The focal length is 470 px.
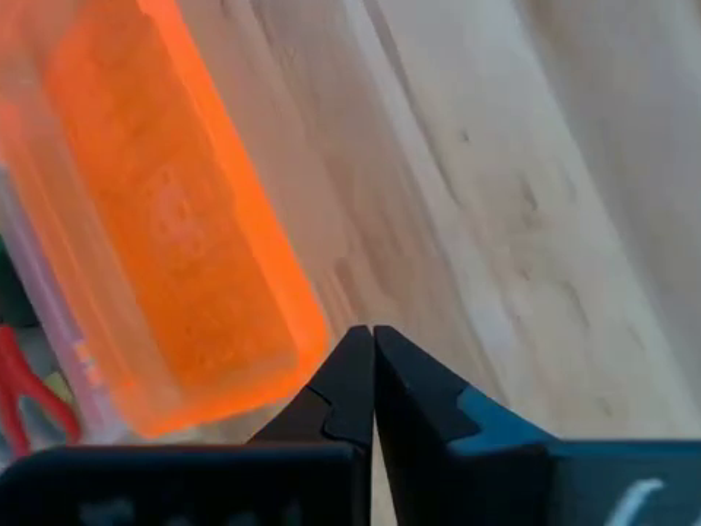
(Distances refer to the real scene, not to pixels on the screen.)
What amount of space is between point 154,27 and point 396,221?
0.150m

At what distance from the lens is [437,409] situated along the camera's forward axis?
0.067 m

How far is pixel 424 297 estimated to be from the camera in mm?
196

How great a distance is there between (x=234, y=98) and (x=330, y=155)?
54 millimetres

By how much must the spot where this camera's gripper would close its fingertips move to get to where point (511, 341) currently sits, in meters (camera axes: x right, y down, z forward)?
(0.056, 0.011, 0.077)

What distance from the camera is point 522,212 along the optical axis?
0.582 feet

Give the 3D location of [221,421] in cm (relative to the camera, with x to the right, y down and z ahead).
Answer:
(-6.9, 8.5, 25.0)

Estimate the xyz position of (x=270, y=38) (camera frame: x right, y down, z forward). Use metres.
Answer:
(-0.034, -0.096, 0.202)

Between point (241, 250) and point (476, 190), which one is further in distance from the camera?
point (241, 250)

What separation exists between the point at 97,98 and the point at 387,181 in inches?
6.46

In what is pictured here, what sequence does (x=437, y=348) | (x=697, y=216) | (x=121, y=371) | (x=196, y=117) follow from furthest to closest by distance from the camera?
(x=121, y=371)
(x=196, y=117)
(x=437, y=348)
(x=697, y=216)

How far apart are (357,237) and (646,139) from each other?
10.8cm

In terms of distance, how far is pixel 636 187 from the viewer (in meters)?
0.163

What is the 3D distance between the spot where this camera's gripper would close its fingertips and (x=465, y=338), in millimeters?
93

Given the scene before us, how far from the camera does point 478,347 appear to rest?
0.627ft

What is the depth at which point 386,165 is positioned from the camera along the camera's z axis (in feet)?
0.632

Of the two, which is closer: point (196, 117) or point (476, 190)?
point (476, 190)

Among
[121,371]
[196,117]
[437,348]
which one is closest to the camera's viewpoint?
[437,348]

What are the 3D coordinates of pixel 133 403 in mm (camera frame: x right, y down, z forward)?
(-115, 75, 246)

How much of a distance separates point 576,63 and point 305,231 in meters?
0.120

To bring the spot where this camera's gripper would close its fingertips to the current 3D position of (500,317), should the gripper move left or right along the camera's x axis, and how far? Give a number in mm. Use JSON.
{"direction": "right", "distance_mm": 52}

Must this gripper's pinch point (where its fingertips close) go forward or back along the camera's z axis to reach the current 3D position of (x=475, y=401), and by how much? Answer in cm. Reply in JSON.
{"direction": "back", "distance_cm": 3.9}

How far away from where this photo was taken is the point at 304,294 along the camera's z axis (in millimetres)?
216

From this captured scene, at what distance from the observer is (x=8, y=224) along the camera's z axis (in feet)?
0.774

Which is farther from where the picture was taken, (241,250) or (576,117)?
(241,250)

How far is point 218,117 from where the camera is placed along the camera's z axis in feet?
0.714

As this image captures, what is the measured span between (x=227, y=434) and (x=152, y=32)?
8.12 inches
